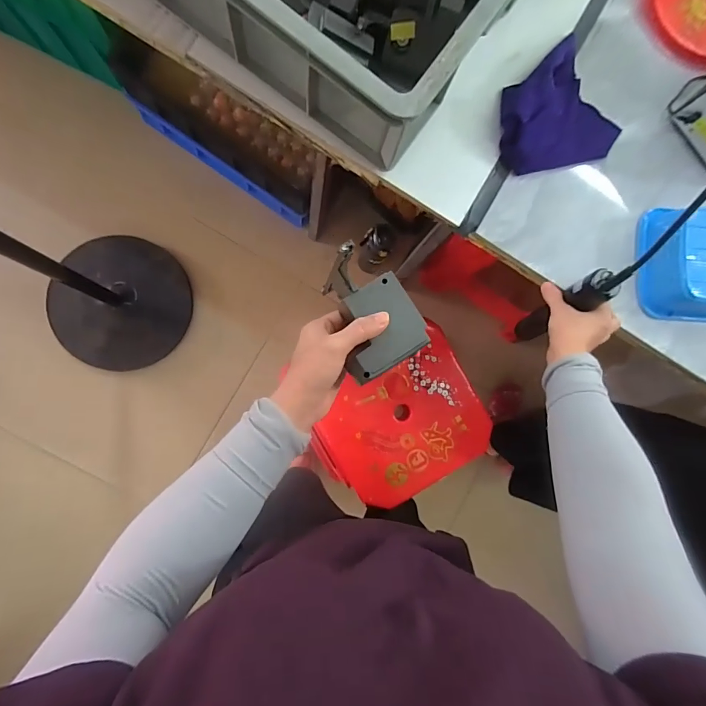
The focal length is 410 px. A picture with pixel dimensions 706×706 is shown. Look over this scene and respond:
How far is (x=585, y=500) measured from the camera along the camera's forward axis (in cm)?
36.1

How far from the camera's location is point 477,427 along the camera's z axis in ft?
2.547

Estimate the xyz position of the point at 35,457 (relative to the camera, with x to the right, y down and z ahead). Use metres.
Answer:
(-1.206, 0.398, 1.547)

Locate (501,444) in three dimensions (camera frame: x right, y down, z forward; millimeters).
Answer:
(468, 289, 1285)

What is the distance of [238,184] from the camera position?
1202mm

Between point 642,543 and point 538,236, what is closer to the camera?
point 642,543

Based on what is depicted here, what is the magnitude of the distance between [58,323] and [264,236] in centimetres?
61.5

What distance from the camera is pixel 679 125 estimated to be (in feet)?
1.810

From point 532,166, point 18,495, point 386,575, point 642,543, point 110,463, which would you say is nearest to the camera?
point 386,575

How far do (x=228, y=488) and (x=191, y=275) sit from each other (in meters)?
1.058

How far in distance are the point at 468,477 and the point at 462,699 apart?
1.285m

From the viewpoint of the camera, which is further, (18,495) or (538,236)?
(18,495)

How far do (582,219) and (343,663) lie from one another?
55.6cm

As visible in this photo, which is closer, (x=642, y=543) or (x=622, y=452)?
(x=642, y=543)

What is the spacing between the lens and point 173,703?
169 millimetres

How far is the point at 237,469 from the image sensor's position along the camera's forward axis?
0.313m

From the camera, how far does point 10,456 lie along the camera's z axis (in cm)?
149.9

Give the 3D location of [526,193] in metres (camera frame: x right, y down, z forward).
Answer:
(0.228, -0.209, 0.534)

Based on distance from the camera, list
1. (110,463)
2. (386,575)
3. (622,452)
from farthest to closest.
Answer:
(110,463), (622,452), (386,575)

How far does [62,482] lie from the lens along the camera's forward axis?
158.7 centimetres

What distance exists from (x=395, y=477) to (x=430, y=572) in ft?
1.541

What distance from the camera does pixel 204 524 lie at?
0.967 feet

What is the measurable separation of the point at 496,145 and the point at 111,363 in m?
1.109
